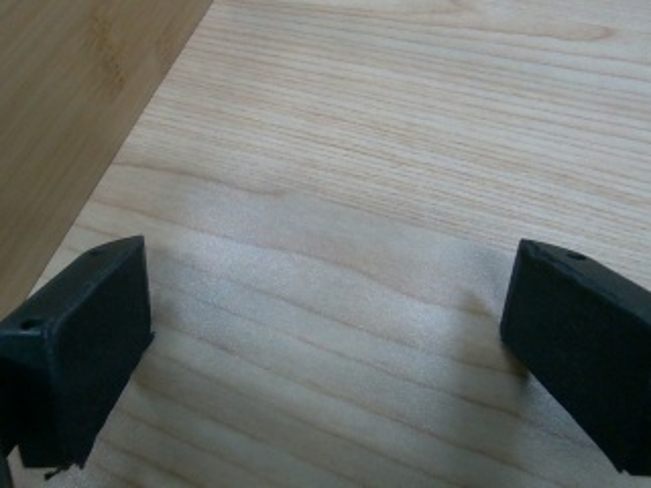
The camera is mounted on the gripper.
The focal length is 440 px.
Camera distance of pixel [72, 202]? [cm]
Maybe 10.6 centimetres.

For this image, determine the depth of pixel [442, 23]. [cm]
Estimated at 15.4 centimetres.

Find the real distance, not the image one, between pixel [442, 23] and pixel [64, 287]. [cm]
About 14.5 centimetres, straight-line.

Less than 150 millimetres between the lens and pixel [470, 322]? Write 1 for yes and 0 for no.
1

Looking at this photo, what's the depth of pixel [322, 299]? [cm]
I'd estimate 10.5 centimetres.

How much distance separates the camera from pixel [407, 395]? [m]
The camera is 0.096 metres from pixel [407, 395].

